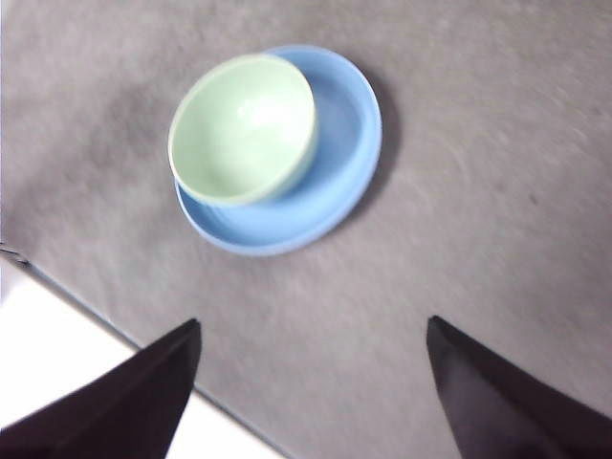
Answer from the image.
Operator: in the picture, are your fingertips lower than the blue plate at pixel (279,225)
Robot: yes
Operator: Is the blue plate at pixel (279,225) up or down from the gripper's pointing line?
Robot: down
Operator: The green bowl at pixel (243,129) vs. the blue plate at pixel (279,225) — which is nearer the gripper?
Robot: the blue plate
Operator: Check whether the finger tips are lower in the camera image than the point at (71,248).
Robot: yes
